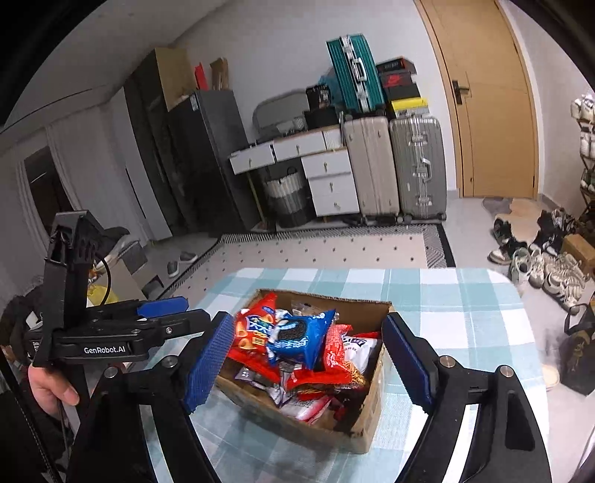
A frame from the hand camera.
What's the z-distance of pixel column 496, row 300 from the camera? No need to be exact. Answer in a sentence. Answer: From where the picture was taken, pixel column 496, row 300 is about 32 centimetres away.
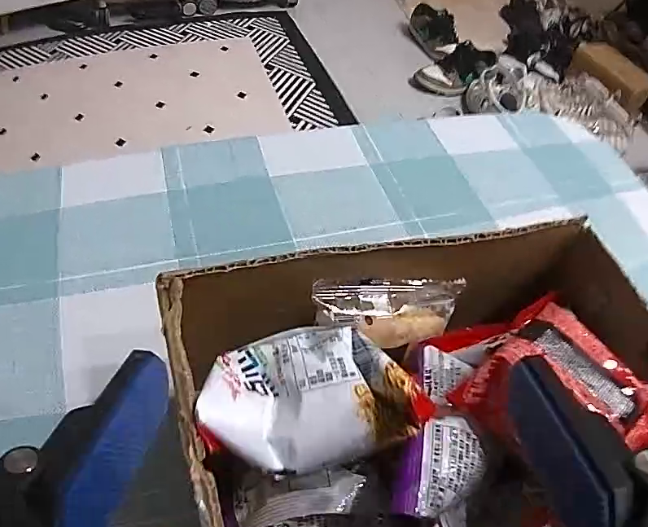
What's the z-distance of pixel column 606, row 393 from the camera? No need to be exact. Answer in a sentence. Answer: From where the picture was taken, pixel column 606, row 393 is about 19 centimetres away.
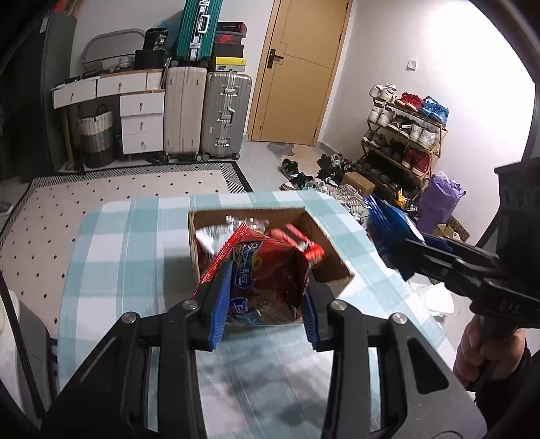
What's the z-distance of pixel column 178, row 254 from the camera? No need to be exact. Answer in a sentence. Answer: From where the picture was taken, pixel column 178, row 254 is about 44 centimetres away.
